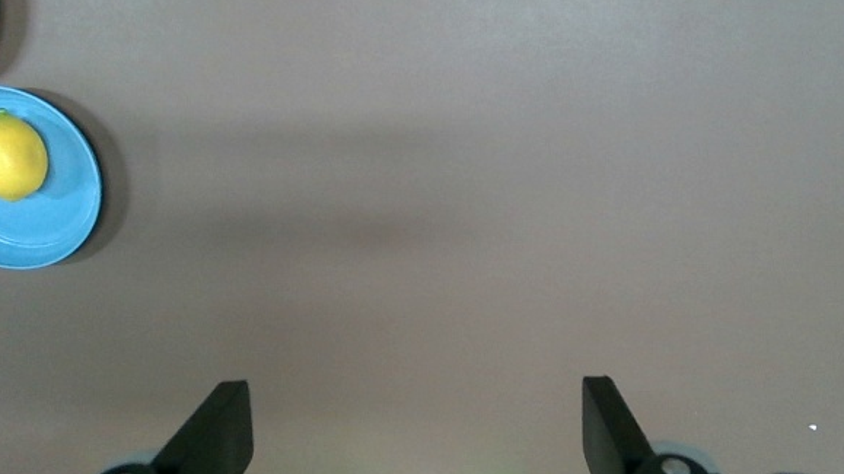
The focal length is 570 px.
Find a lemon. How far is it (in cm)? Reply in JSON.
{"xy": [16, 152], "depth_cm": 55.2}
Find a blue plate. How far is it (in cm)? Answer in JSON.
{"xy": [32, 232], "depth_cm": 61.9}
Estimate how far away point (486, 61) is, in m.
0.58
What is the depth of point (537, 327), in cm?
64.1
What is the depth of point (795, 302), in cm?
62.7
